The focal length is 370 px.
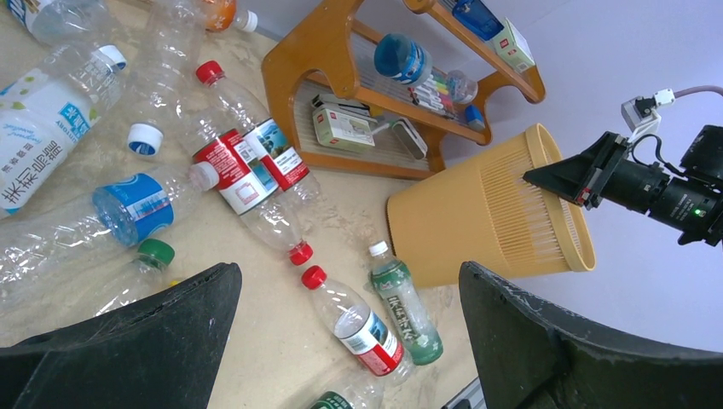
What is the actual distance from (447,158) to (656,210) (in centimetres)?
54.6

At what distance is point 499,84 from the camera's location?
2.706 feet

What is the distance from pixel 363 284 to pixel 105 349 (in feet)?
1.857

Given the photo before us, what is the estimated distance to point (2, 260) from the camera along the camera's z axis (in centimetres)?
26.7

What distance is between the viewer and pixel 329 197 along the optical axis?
2.057 feet

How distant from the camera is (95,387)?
0.068m

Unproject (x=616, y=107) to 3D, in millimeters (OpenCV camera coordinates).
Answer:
(512, -206, 743)

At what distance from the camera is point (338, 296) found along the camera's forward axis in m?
0.503

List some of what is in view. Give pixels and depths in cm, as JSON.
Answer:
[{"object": "white-labelled bottle", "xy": [38, 150], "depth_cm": 29.4}]

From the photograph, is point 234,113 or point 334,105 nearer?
point 234,113

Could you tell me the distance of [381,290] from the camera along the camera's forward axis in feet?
2.088

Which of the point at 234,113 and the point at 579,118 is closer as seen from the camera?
the point at 234,113

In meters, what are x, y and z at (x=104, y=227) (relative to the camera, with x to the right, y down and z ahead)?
(-0.231, 0.016, 0.320)

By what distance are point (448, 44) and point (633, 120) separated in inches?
18.59

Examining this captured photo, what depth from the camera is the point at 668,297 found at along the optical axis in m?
0.692

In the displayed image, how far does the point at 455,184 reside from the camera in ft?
2.034

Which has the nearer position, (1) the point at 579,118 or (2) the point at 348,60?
(2) the point at 348,60

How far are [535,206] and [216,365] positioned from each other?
19.83 inches
